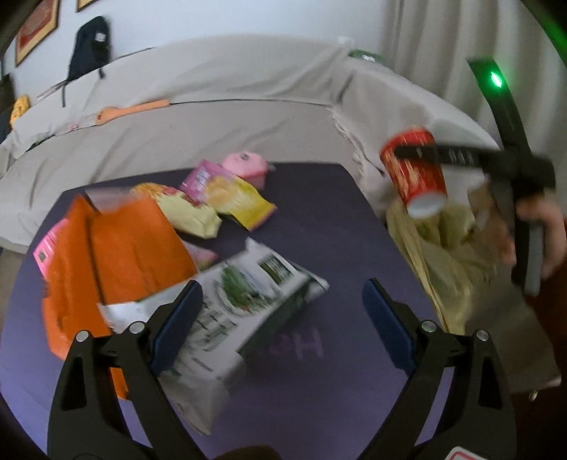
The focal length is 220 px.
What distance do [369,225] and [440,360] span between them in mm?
238

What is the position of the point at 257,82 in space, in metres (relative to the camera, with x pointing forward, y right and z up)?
(0.718, -0.091, 0.562)

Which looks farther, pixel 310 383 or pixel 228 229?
pixel 228 229

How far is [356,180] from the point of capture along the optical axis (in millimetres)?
423

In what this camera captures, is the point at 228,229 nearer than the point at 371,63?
Yes

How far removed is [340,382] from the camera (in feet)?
0.453

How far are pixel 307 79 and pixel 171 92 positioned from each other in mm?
555

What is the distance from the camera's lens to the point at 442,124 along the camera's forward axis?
0.900 ft

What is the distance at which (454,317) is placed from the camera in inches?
7.44

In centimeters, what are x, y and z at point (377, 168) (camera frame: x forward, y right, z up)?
(44.4, 21.7, 12.8)

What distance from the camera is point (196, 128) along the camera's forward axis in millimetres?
518

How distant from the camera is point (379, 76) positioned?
46.2 centimetres

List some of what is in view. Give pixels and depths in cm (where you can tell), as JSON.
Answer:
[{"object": "dark backpack", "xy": [90, 46]}, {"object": "grey cover", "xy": [213, 106], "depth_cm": 65.0}, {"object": "small pink lidded box", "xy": [248, 166], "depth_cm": 28.9}, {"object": "orange plastic bag", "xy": [117, 255]}, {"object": "flattened white-and-green printed carton", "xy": [230, 311]}, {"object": "dark purple table", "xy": [319, 226], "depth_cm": 26.2}]

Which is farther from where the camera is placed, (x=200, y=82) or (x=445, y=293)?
(x=200, y=82)

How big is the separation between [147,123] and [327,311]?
728 mm

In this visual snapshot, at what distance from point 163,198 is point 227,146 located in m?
0.262

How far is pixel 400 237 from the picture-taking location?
259mm

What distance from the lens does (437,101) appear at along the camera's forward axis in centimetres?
36.3
